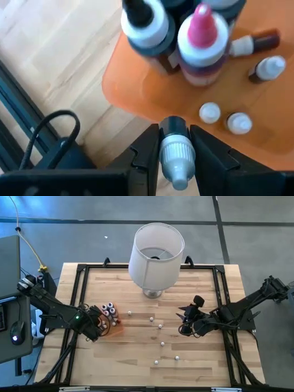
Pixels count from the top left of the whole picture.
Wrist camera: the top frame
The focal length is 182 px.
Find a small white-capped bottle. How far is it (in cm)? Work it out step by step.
Position in the image: (174, 151)
Endpoints: (159, 153), (195, 153)
Span in the image = 195 − 159 = 36 px
Physical span ≈ 1.7 cm
Distance = focal length × physical span / span in the image = 182 × 1.7 / 36 = 8.6 cm
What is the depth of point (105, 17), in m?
0.226
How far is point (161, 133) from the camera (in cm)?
9.5
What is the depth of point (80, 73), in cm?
23.0
